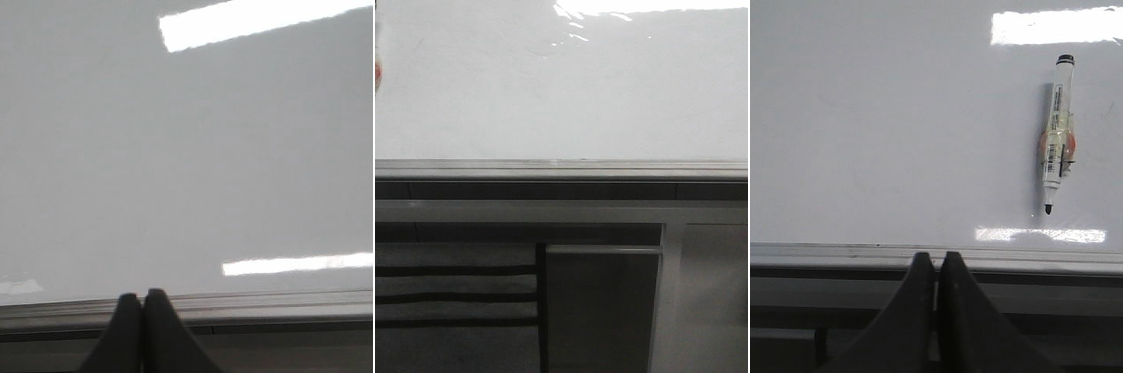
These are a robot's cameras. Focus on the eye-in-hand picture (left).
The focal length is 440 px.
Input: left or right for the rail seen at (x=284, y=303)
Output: Right, that's it.
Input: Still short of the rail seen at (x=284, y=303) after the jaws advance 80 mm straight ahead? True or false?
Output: True.
